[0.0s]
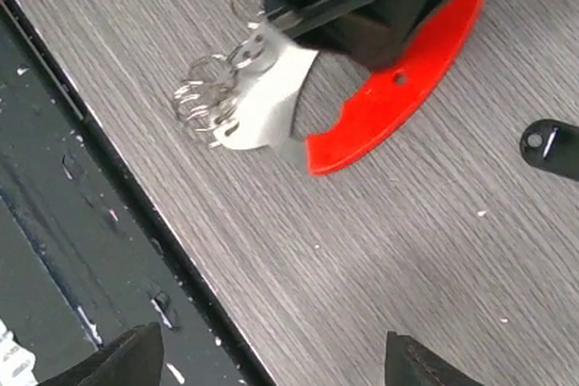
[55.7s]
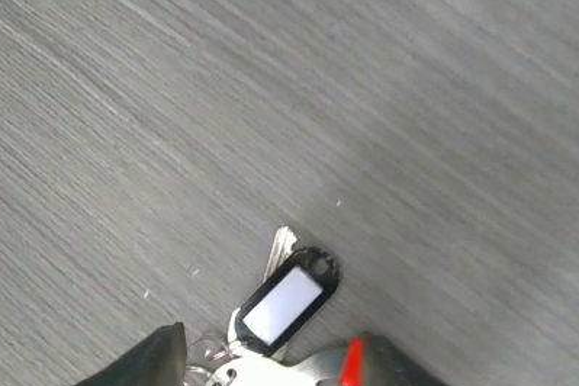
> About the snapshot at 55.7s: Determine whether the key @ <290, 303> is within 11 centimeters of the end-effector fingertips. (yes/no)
Yes
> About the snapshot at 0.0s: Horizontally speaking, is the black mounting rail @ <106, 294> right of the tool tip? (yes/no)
No
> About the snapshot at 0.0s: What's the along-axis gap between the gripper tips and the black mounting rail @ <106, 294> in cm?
Roughly 10.9 centimeters
